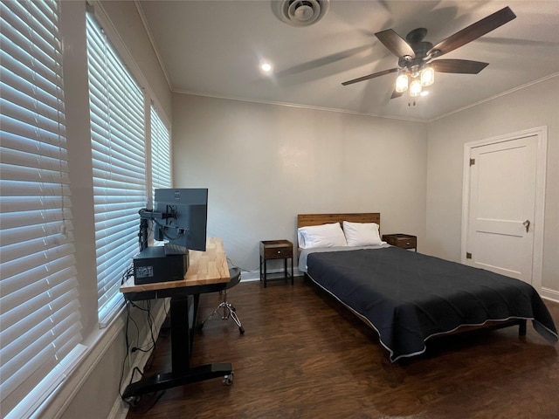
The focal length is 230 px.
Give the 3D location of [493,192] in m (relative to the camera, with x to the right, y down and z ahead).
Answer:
(3.25, -0.26, 3.44)

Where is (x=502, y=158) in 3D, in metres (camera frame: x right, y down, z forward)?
(3.28, -0.75, 3.33)

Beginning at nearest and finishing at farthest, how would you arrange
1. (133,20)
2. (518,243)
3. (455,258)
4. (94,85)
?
(94,85)
(133,20)
(518,243)
(455,258)

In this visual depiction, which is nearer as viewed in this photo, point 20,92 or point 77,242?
point 20,92

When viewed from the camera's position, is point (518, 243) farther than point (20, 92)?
Yes

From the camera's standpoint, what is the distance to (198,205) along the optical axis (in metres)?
1.31

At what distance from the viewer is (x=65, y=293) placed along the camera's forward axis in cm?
90

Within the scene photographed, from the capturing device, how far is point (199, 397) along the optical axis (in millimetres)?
1464

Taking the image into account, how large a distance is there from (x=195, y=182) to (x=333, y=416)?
120 inches

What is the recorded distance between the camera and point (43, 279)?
2.56 ft

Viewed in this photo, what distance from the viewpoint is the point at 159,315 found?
224cm

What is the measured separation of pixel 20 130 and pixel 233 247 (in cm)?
294

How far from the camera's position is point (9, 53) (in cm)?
67

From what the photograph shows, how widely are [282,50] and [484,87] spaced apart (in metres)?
2.91

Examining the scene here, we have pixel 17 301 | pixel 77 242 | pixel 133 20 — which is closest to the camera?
pixel 17 301

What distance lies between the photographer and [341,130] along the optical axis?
156 inches

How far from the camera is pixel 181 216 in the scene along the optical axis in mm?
1387

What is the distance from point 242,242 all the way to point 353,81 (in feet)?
8.46

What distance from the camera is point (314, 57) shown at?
2.42 meters

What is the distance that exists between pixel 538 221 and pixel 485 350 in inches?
87.4

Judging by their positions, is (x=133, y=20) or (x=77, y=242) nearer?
(x=77, y=242)

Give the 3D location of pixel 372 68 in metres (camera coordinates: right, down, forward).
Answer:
(1.07, -1.62, 2.60)

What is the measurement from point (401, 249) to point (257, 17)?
10.8 feet
